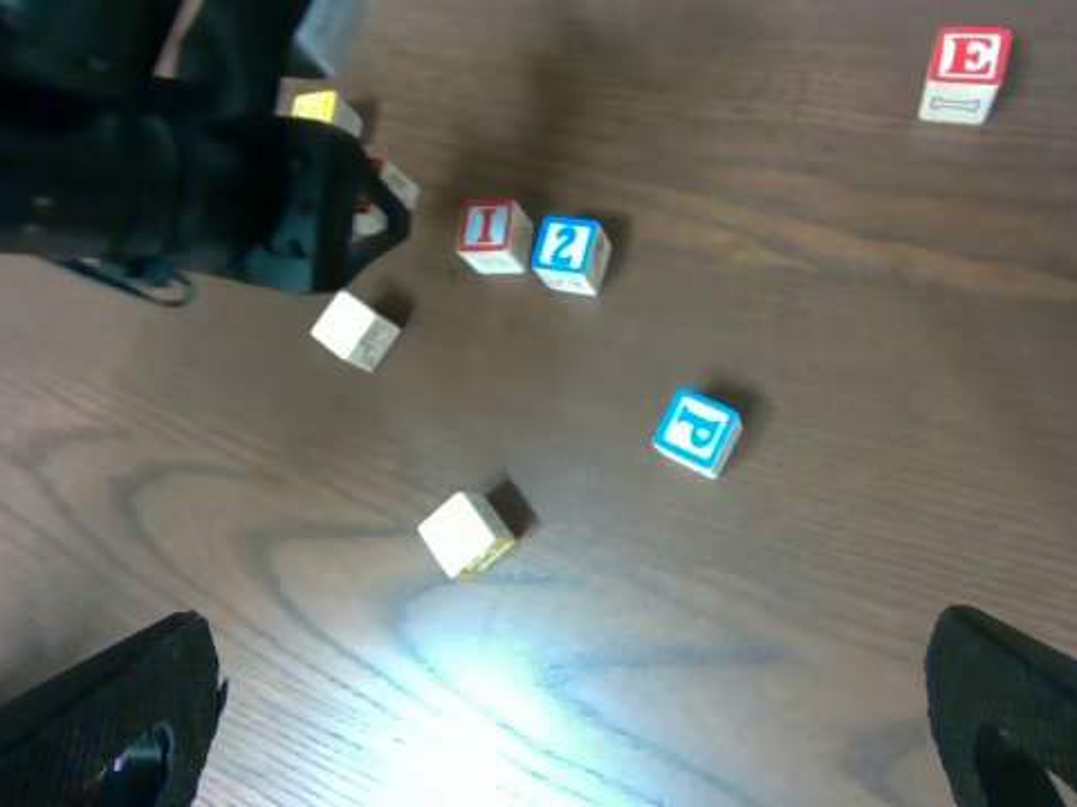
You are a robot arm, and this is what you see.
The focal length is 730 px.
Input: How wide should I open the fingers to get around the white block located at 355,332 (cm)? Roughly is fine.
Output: 4 cm
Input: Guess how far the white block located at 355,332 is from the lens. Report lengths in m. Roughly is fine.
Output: 0.39 m
